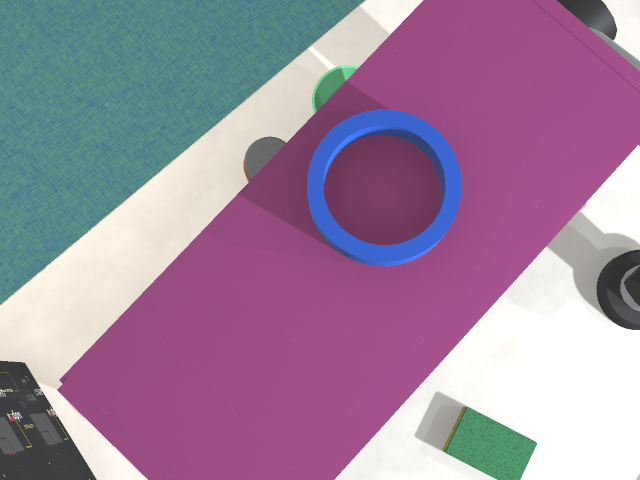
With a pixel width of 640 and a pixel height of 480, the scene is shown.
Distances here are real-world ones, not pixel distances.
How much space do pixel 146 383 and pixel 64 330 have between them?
62.7 centimetres

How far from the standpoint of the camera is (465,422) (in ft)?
3.760

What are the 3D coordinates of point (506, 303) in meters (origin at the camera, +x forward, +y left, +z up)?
(1.198, -0.231, -0.079)

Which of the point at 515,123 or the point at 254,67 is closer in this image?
the point at 515,123

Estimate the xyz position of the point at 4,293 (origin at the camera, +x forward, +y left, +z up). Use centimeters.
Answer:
(186.8, 60.9, -10.3)

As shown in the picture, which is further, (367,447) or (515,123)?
(367,447)

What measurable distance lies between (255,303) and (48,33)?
58.81 inches

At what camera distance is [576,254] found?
1.206m

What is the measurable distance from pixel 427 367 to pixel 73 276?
27.93 inches

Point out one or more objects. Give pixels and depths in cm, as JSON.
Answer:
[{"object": "sponge", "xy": [489, 446], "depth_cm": 114.2}]

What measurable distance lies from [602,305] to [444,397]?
0.223 meters

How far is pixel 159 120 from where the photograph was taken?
191.6 cm

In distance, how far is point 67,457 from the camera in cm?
111.5

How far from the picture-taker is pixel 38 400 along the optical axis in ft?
3.765

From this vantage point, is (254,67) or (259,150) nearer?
(259,150)

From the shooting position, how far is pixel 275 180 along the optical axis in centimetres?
62.6

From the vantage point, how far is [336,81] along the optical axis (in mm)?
1180

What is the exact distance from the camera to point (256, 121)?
1235 millimetres
